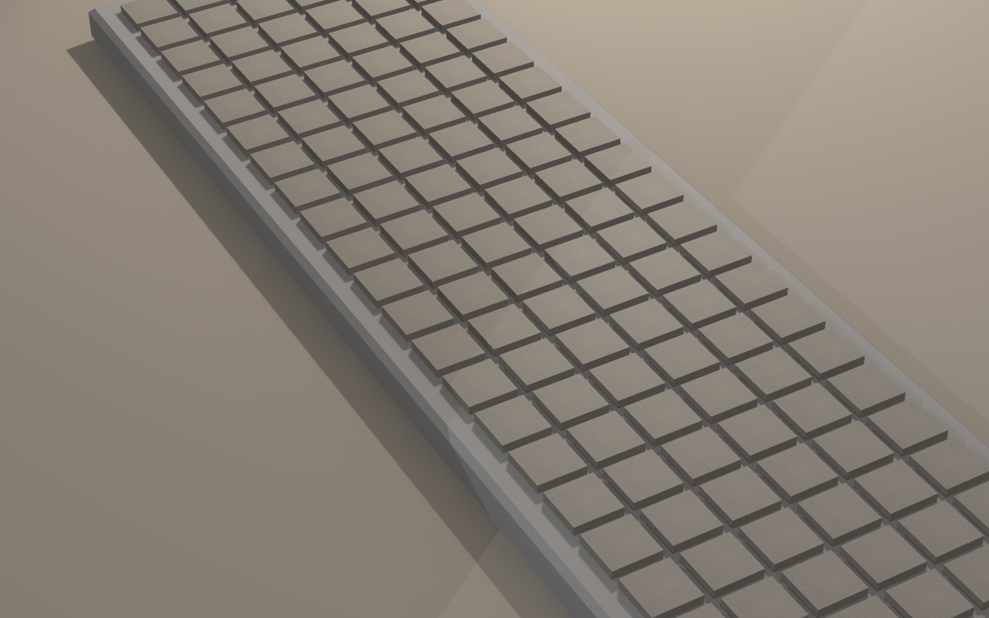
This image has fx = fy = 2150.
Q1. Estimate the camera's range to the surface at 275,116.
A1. 29.0 inches

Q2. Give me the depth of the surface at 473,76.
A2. 29.6 inches

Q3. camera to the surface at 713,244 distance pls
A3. 26.4 inches

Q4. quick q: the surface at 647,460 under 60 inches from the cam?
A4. yep

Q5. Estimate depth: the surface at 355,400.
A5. 25.2 inches

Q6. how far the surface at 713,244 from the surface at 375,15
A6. 7.1 inches

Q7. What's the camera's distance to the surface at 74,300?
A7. 26.7 inches

